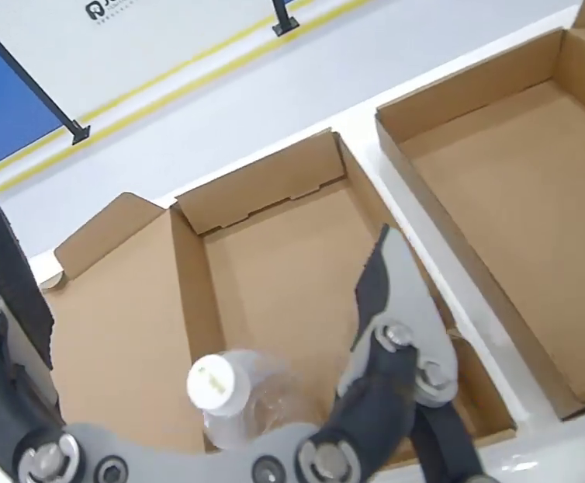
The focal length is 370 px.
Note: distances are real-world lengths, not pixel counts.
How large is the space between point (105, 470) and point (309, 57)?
7.121 ft

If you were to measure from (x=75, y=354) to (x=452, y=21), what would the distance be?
82.11 inches

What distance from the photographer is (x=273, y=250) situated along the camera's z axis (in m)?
0.453

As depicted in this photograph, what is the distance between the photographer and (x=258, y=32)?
2204 mm

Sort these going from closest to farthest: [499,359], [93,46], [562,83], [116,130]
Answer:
[499,359], [562,83], [93,46], [116,130]

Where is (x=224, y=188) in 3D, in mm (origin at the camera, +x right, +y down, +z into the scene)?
(-82, -65, 448)

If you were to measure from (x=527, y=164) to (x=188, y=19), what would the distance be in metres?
2.113

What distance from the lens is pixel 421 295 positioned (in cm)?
11.0

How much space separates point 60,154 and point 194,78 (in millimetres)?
1023

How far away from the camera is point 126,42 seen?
6.343 ft

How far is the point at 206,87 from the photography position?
82.17 inches

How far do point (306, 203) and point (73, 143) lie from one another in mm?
2316

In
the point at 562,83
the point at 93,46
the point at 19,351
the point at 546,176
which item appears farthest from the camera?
the point at 93,46

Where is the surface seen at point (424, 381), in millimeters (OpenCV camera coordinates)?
(29, 32, 95)

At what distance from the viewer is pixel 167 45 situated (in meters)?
2.046

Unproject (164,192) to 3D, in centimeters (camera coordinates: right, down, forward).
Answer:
(-61.7, -23.4, 172.8)

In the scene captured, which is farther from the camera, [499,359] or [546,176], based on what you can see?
[546,176]

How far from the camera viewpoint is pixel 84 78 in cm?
200.2

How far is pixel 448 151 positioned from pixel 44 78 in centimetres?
235.2

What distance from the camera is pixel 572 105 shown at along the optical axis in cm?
45.1

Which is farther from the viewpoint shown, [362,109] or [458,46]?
[458,46]

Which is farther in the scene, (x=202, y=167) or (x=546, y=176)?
(x=202, y=167)

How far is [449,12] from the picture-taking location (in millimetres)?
1864
